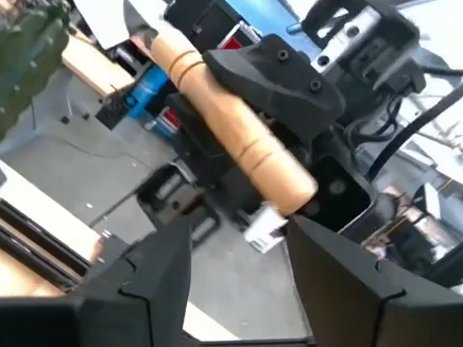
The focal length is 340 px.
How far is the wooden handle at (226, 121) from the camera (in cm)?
13.4
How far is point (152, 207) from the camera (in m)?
0.227
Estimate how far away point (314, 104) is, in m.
0.168
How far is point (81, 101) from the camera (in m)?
3.265
